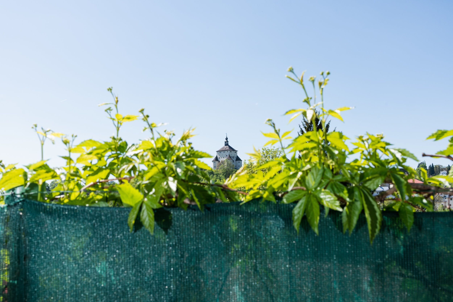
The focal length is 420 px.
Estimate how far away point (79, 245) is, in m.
0.853
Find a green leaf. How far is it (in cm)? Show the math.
Pixel: (371, 214)
Edges: (366, 189), (372, 243)
Apparent span = √((372 − 366)² + (243 − 189)²) = 54 px
Physical span ≈ 11.0 cm
Distance = focal length × physical span ÷ apparent span = 420 × 11.0 ÷ 54 = 85.6 cm
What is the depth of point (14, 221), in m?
0.854
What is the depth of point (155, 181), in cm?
85.2
